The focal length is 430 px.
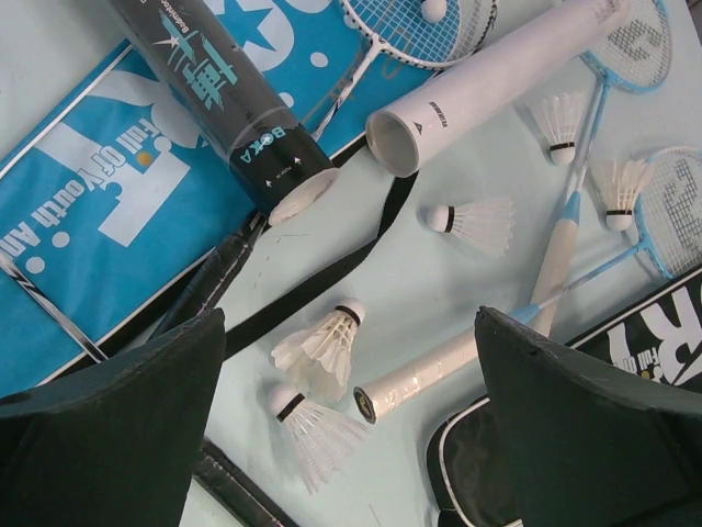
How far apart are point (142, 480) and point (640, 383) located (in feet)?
0.343

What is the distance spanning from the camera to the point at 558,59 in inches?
18.63

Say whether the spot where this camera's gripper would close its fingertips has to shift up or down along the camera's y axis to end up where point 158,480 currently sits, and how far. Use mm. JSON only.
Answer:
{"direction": "down", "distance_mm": 32}

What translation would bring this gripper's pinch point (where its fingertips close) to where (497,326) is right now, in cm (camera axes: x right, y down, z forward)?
(4.4, 0.0, -2.2)

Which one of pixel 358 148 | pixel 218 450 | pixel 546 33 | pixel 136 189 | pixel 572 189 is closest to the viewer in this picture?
pixel 218 450

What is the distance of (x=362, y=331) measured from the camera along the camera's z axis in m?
0.386

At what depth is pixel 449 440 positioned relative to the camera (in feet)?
1.210

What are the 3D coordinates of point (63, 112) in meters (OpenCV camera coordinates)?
(-0.227, -0.120, 0.329)

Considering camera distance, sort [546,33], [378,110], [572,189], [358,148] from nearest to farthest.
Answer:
[378,110] < [358,148] < [546,33] < [572,189]

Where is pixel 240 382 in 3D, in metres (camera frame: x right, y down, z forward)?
(-0.091, 0.092, 0.341)

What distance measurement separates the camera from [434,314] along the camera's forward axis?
1.362 ft

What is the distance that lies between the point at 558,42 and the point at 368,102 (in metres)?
0.232

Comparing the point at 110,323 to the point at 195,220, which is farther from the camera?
the point at 195,220

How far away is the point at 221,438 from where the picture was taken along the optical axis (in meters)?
0.327

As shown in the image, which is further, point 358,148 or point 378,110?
point 358,148

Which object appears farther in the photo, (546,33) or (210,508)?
(546,33)

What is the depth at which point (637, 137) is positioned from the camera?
57.7 centimetres

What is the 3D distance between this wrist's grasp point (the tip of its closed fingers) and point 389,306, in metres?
0.254

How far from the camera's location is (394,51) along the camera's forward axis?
0.436 m

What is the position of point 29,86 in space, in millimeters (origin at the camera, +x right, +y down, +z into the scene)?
(-253, -140, 330)

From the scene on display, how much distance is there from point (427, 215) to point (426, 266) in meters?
0.051

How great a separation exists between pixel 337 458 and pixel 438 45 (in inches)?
16.65

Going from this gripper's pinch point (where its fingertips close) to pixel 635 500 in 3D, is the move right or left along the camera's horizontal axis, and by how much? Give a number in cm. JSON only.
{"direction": "right", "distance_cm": 4.7}

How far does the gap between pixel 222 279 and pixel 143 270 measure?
63 millimetres

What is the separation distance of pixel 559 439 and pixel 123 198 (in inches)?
13.40

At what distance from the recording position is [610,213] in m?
0.516

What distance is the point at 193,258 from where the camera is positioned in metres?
0.339
